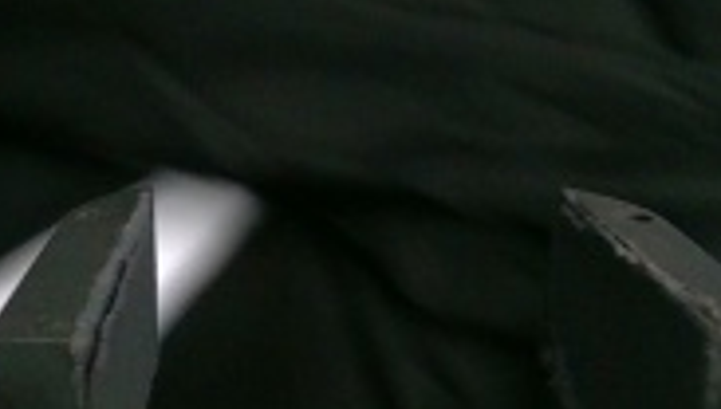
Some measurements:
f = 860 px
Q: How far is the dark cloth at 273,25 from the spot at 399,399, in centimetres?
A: ~8.9 centimetres
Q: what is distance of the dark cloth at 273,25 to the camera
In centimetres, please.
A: 19.7 centimetres, roughly.
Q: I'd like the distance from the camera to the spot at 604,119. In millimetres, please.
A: I'd estimate 218 millimetres.
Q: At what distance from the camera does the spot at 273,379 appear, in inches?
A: The depth is 7.3 inches.
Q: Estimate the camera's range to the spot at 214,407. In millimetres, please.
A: Estimated at 178 millimetres.
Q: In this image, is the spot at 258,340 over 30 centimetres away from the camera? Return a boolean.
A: False
